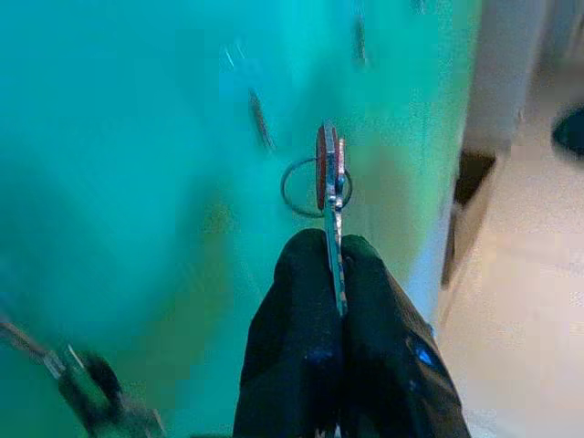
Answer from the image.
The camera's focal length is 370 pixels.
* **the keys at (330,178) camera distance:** 81 mm
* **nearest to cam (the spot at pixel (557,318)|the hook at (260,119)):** the hook at (260,119)
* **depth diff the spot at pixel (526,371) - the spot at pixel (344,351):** 742 mm
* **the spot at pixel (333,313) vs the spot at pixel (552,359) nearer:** the spot at pixel (333,313)
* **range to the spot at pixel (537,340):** 830 mm
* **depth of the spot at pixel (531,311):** 854 mm
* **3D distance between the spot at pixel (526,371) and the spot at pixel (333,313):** 947 mm
